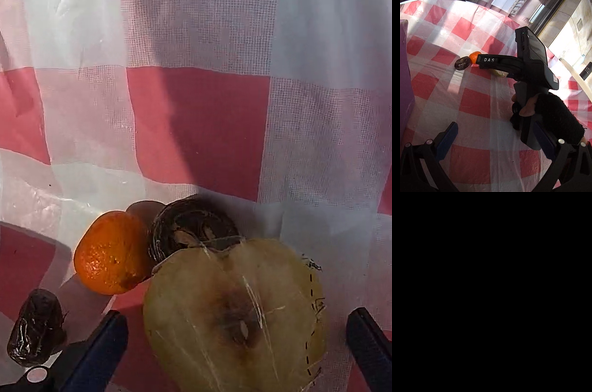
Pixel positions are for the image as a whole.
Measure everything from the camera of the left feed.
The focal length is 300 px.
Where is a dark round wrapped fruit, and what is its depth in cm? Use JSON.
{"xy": [189, 224], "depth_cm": 12.2}
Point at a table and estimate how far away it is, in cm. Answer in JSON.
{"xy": [334, 126], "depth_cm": 10.1}
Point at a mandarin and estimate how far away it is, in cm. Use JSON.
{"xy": [111, 254], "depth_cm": 11.9}
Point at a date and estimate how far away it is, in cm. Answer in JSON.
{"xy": [36, 331], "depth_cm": 10.4}
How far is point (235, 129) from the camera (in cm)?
11.1
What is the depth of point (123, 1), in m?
0.077
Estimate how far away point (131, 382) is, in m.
0.113
